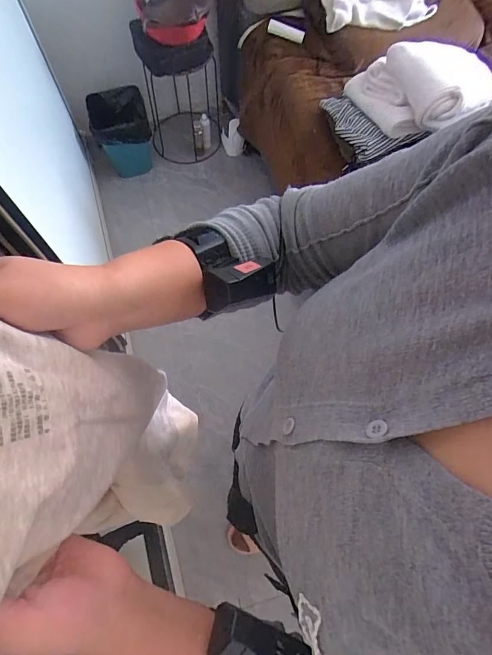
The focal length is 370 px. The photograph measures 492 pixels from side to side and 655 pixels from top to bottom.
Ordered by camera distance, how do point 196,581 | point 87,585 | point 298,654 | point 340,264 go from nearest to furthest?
point 87,585
point 298,654
point 340,264
point 196,581

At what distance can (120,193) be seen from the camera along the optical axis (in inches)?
63.57

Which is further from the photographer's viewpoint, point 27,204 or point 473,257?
point 27,204

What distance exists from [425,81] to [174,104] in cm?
114.1

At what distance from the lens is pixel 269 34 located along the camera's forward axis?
4.593 feet

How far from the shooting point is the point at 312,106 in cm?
133.1

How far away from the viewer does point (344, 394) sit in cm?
23.4

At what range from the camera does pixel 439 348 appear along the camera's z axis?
0.21 m

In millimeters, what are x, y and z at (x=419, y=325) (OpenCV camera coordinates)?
(97, -1, 216)

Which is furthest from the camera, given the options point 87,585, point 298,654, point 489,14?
point 489,14

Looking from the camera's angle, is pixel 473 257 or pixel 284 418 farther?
pixel 284 418

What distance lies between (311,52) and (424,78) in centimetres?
47.9

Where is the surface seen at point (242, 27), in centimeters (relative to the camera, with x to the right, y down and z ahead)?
(-1.6, -113.0, 141.4)

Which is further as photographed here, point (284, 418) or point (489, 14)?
point (489, 14)

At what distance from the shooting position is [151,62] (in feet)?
4.30

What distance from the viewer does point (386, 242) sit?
27.5cm

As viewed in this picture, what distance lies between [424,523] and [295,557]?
8.7 cm

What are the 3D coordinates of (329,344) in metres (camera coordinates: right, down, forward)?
(0.055, 0.012, 0.254)

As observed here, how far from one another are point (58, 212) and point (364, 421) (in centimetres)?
175.3

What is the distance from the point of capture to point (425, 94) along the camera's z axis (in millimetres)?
1084

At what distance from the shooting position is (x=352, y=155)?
1.17 meters

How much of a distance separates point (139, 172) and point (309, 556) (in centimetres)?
188.2

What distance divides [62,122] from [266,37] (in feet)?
2.88
